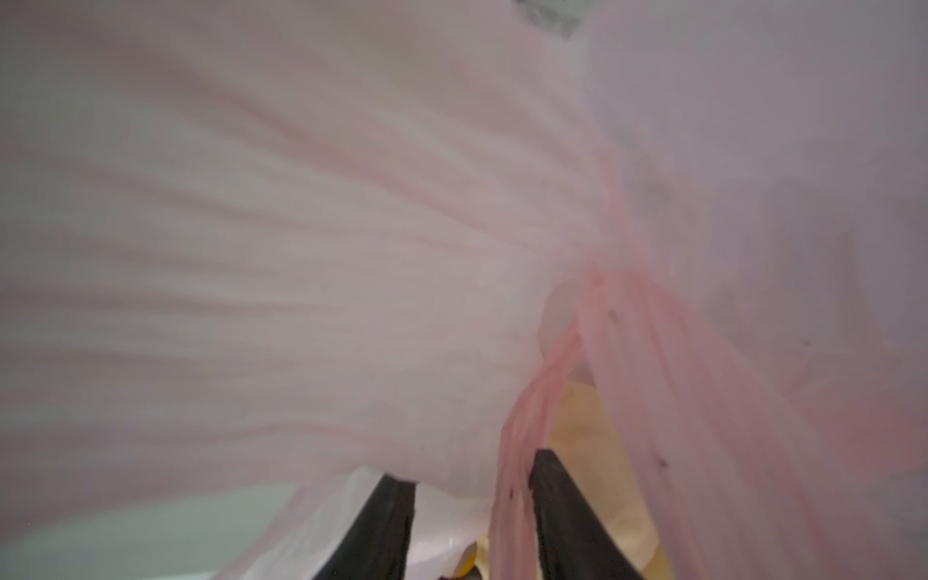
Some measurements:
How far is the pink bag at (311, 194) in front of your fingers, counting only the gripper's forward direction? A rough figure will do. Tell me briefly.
123 millimetres forward.
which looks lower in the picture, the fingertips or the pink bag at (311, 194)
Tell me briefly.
In the picture, the fingertips appear lower than the pink bag at (311, 194).
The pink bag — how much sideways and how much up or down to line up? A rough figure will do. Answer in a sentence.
The offset is 90 millimetres to the left and 50 millimetres up.
